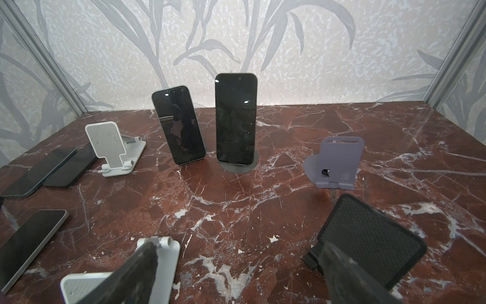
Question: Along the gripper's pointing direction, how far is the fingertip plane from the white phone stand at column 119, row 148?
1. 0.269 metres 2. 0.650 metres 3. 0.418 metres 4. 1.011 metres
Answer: 1.

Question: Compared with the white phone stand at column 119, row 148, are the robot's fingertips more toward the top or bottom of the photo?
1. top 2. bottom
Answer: 2.

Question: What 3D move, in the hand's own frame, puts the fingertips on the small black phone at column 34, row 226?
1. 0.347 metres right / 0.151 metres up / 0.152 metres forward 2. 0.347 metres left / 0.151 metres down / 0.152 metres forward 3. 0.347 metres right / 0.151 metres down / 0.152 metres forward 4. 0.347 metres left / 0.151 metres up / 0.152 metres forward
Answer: 2.

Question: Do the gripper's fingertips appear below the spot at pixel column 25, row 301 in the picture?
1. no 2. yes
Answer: 1.

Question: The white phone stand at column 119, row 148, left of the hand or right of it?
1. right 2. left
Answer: 2.

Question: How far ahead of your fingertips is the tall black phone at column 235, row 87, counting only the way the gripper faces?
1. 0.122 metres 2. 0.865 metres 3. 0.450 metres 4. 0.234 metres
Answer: 4.

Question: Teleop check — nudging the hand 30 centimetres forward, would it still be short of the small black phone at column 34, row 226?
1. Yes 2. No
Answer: 2.

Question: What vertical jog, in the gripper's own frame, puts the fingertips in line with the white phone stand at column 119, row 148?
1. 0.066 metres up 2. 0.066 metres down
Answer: 2.

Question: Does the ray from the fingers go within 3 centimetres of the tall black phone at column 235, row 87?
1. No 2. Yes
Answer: 1.

